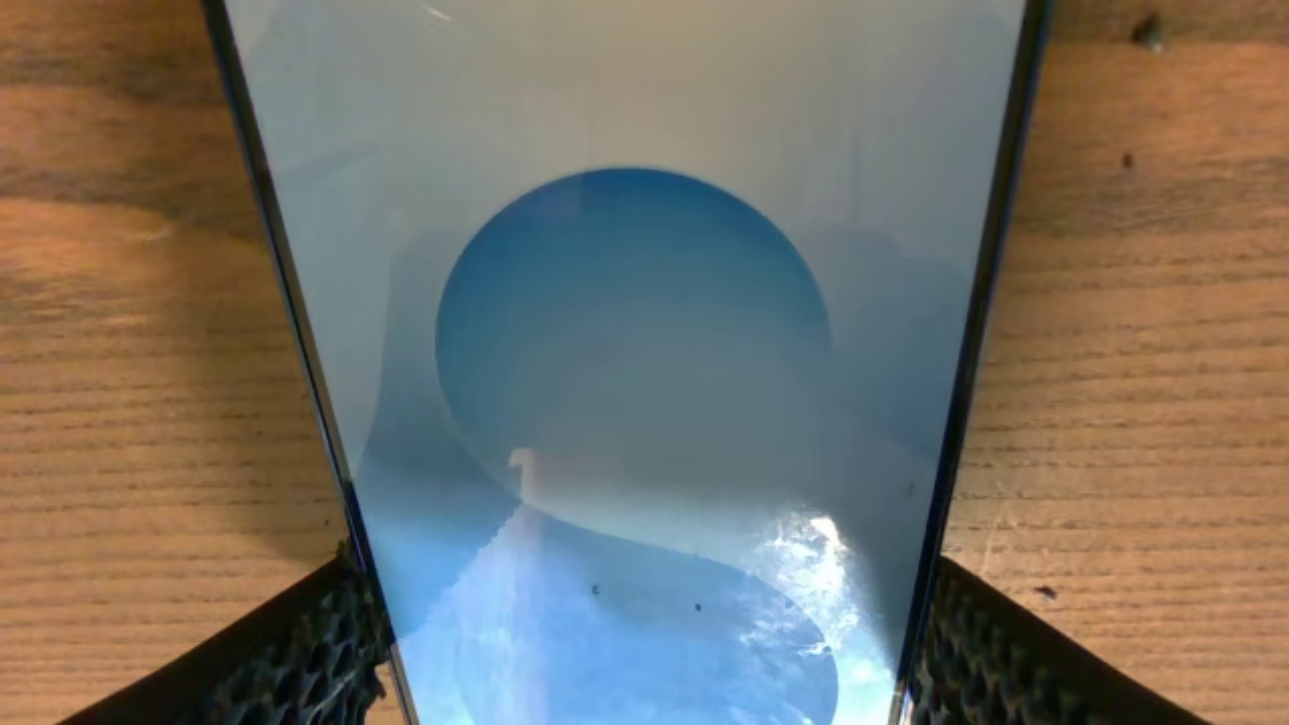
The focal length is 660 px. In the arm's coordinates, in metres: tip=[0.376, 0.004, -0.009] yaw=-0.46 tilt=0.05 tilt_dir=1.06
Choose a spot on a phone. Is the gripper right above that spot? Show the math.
Phone: at (637, 210)
Where the gripper would land: (643, 594)
Error right in the image ≈ -0.002 m
Error up in the image ≈ 0.055 m
Image right, in the arm's axes = (cos(yaw), sin(yaw)) = (cos(-0.46), sin(-0.46)) = (0.896, -0.444)
Image up, in the arm's axes = (-sin(yaw), cos(yaw)) = (0.444, 0.896)
Move = error right × image right + error up × image up = -0.002 × (0.896, -0.444) + 0.055 × (0.444, 0.896) = (0.023, 0.050) m
Goal = tip + move = (0.376, 0.004) + (0.023, 0.050) = (0.399, 0.054) m
Length of the move = √(0.023² + 0.050²) = 0.055 m
Lined up (within 0.02 m)? 0.055 ≥ 0.02, so no
